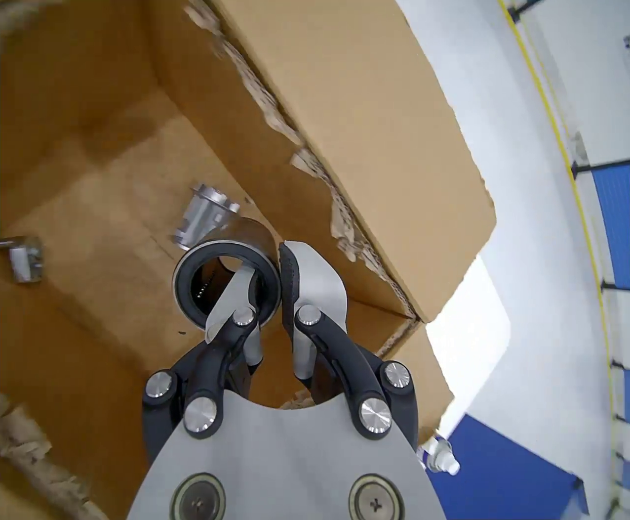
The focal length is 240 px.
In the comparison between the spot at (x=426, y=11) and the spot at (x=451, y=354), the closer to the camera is the spot at (x=451, y=354).
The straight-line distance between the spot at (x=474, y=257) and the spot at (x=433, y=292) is 0.057 m.
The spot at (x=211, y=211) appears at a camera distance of 0.217 m.
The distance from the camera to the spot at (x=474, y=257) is 0.208 m.
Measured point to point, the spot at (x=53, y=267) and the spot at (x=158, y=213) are 0.102 m apart.
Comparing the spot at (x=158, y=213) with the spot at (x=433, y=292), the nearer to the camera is the spot at (x=433, y=292).
